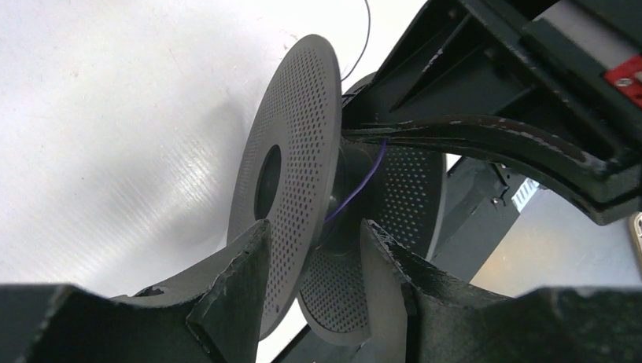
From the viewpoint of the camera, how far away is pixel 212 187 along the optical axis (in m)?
0.313

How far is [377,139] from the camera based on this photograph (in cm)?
16.3

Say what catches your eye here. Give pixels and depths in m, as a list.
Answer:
- bench [101,111]: 0.277 m

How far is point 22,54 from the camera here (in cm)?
25.7

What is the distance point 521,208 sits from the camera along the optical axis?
0.502 metres

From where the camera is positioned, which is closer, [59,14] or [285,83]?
[285,83]

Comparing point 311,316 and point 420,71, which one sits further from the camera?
point 311,316

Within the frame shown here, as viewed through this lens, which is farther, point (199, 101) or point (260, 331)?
point (199, 101)

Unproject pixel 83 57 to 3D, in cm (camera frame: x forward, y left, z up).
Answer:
(27.3, 19.1, 10.0)

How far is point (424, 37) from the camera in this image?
0.491 ft

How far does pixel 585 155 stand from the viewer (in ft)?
0.290

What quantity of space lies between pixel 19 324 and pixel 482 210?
502mm

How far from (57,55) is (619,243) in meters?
0.861

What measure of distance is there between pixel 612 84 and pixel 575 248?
608 millimetres

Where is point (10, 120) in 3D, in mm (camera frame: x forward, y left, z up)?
(253, 232, 45)

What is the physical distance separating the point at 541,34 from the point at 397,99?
0.204 ft

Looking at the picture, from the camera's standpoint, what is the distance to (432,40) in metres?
0.149

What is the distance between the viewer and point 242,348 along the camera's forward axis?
92 millimetres
